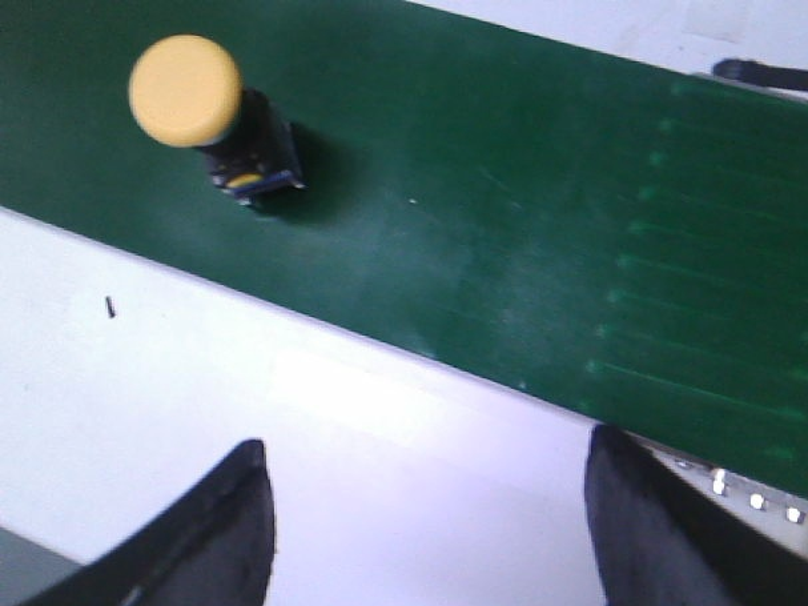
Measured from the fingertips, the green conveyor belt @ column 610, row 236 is 18 centimetres away.
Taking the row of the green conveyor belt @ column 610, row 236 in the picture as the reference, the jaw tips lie below it.
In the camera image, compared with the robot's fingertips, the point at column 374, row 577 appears lower.
